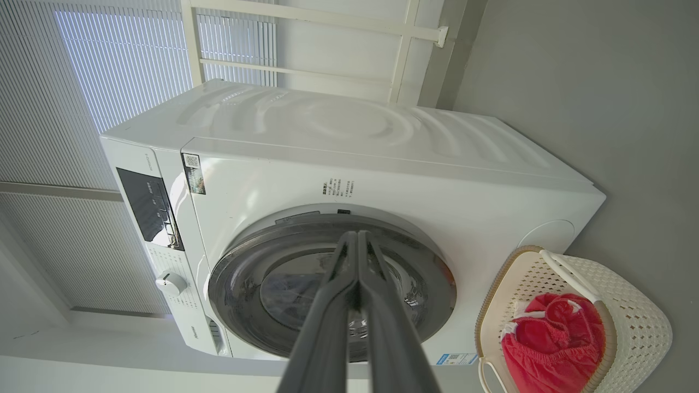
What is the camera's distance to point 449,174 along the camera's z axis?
0.401 m

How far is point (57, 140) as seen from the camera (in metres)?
1.169

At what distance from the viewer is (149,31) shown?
0.964 meters

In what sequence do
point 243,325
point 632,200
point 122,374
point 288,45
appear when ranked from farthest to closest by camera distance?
point 122,374 > point 288,45 > point 243,325 > point 632,200

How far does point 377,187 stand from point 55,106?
151.5cm

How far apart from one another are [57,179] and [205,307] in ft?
4.567

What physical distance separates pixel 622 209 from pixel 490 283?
0.832 ft

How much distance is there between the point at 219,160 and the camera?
0.379 m

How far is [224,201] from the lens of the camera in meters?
0.416

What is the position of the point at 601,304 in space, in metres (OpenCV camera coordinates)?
(0.312, 0.136, 0.317)

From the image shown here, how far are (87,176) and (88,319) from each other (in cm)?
109.5

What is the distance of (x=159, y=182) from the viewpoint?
1.305ft

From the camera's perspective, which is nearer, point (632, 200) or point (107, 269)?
point (632, 200)

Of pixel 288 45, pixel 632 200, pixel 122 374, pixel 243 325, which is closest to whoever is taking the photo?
pixel 632 200

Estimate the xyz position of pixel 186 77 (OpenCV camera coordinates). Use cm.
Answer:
(-64.4, -46.7, 105.3)

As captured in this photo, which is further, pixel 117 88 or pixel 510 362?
pixel 117 88

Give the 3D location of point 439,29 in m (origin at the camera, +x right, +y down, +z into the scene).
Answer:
(0.323, -0.581, 0.934)

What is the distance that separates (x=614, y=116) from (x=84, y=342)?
2584mm

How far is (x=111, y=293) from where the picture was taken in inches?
65.46

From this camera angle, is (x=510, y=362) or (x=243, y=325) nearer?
(x=510, y=362)

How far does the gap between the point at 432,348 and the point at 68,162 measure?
1735 millimetres

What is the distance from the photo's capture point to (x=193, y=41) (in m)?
0.923

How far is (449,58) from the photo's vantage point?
90.5 centimetres
